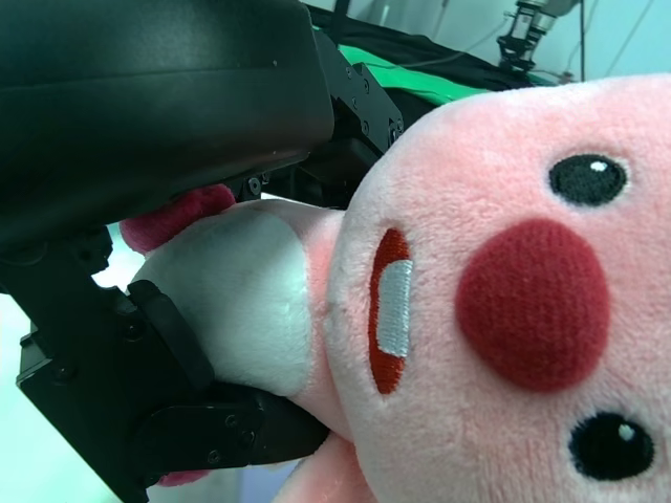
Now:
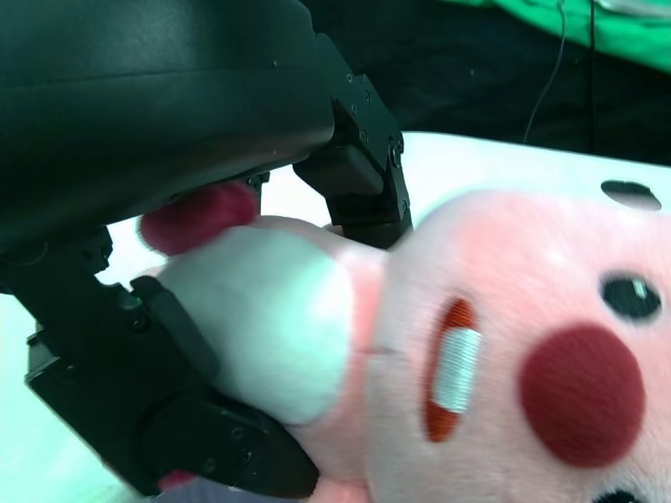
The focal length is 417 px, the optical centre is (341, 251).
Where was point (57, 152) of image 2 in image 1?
on the gripper
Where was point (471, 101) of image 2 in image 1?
hidden
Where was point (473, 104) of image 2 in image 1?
hidden
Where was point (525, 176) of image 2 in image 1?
hidden
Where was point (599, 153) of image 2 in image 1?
hidden
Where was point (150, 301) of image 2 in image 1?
on the gripper
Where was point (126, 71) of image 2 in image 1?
on the gripper
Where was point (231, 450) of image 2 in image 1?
on the gripper
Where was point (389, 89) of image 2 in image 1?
hidden
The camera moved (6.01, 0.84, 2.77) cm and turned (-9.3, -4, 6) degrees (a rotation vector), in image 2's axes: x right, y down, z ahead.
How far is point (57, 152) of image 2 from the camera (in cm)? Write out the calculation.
In image 1: it moves with the camera, so can't triangulate
Depth by eye ≈ 5.4 cm
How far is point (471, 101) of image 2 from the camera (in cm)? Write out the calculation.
In image 1: hidden, so can't triangulate
Depth by eye ≈ 73.3 cm
